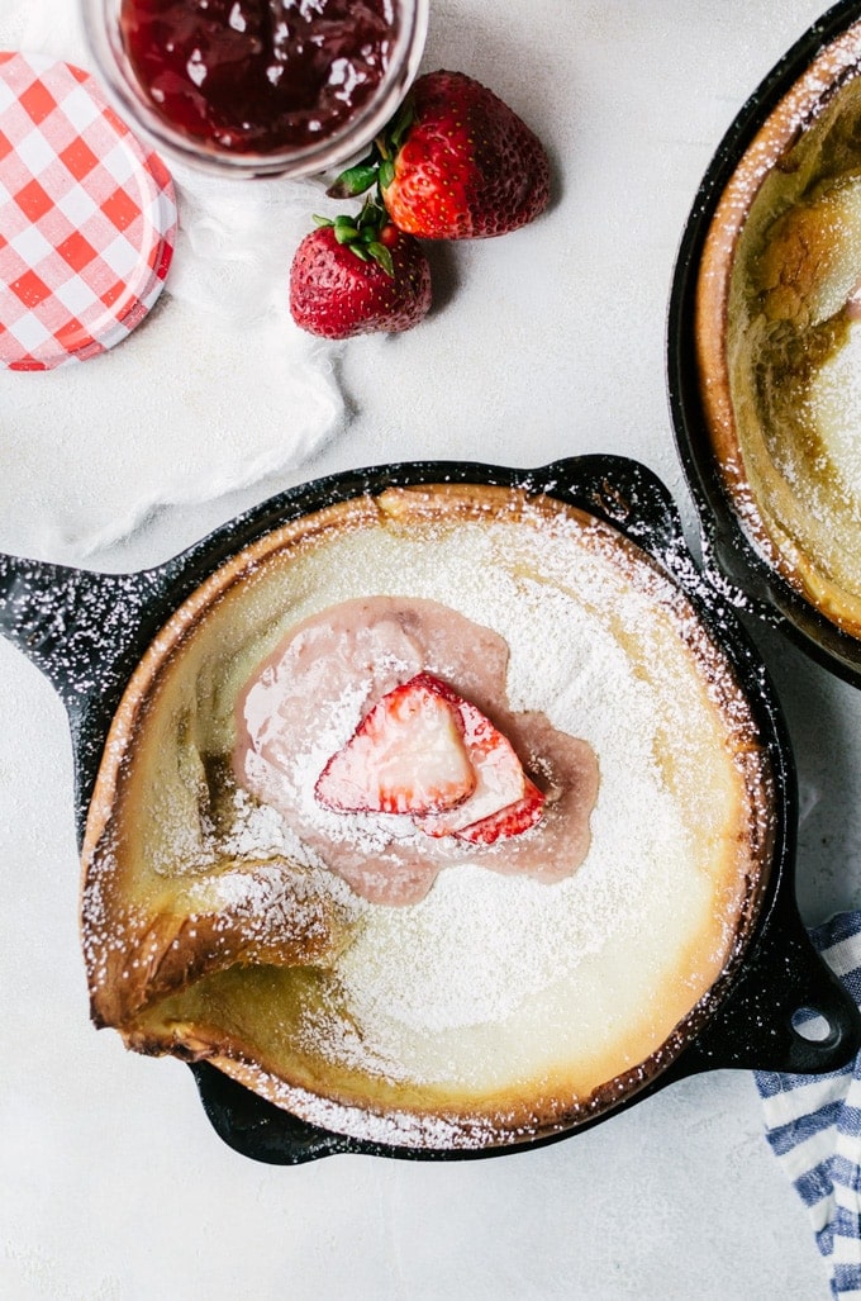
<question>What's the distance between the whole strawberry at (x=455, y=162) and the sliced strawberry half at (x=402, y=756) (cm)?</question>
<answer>14.2 cm</answer>
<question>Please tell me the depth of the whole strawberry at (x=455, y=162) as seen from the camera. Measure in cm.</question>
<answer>41.9 cm</answer>
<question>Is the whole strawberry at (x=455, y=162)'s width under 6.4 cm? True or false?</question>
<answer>True</answer>
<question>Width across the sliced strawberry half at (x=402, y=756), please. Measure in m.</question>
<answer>0.030 m</answer>
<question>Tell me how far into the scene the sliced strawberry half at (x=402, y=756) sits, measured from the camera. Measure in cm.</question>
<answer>43.3 cm</answer>
